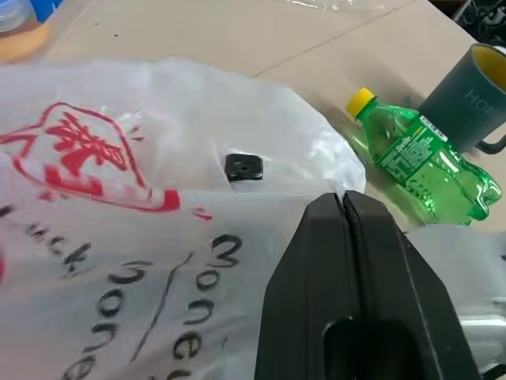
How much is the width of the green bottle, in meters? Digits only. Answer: 0.054
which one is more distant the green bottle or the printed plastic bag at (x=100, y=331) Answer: green bottle
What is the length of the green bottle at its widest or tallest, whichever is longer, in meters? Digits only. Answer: 0.149
